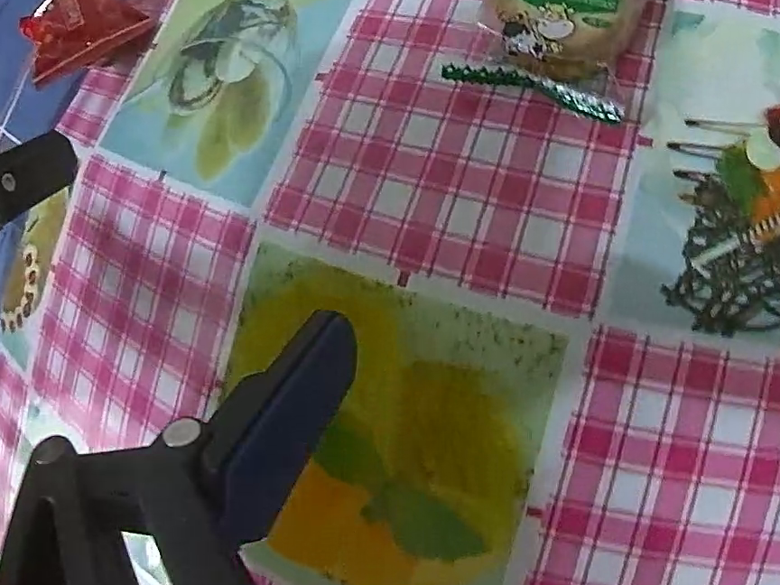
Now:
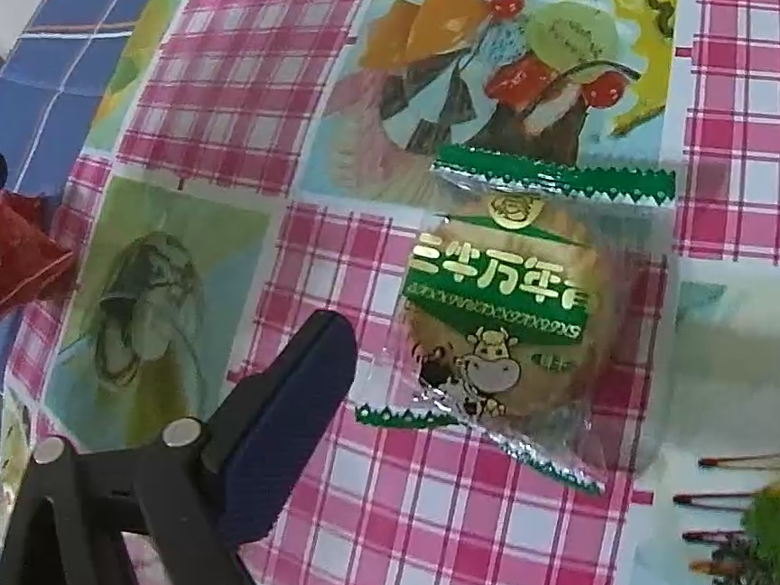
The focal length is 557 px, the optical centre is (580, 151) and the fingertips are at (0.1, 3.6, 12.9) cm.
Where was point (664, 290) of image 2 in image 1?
[664, 13]
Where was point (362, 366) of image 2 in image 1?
[441, 57]
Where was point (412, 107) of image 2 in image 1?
out of view
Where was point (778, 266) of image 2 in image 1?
[740, 9]
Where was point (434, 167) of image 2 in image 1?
out of view
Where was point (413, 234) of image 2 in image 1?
out of view
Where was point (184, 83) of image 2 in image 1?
out of view
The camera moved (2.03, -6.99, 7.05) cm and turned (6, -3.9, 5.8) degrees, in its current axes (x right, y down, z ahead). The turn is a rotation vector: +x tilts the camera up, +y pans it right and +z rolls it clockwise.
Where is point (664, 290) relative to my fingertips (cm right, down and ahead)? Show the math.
Match in image 1: (664, 13)
Lens distortion: small
With the camera's turn undone = (664, 13) rotated by (-6, 3.9, -5.8) degrees = (690, 63)
Disparity in y = 63 − 290 = -227 px
Pixels from centre = 63 − 151 = -88 px
Depth = (focal length × move down − pixels from centre × move ahead) ÷ disparity = (557 × (-6.99) − (-88) × 7.05) ÷ (-227) = (-3893.43 − (-620.4)) ÷ (-227) = -3273.03 ÷ (-227) = 14.4 cm
Right of the camera = (x − centre x) × depth ÷ focal length = (664 − 580) × 14.4 ÷ 557 = 2.2 cm
Down from the camera = (y − centre y) × depth ÷ focal length = (290 − 151) × 14.4 ÷ 557 = 3.6 cm
From the fingertips = (right, down, depth) − fingertips = (2.2, 3.6, 14.4) − (0.1, 3.6, 12.9) = (2.1, 0.0, 1.5) cm
Would closing now pinch that exact spot? maybe
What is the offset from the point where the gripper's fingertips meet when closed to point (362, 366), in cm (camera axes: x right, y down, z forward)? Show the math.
Match in image 1: (441, 57)
Lens distortion: too large to triangulate
Estimated depth ≈ 13.9 cm
Right of the camera ≈ -6.1 cm
Down from the camera ≈ 6.0 cm
From the fingertips = (right, down, depth) − fingertips = (-6.1, 6.0, 13.9) − (0.1, 3.6, 12.9) = (-6.2, 2.4, 1.0) cm
Would closing now pinch that exact spot? no
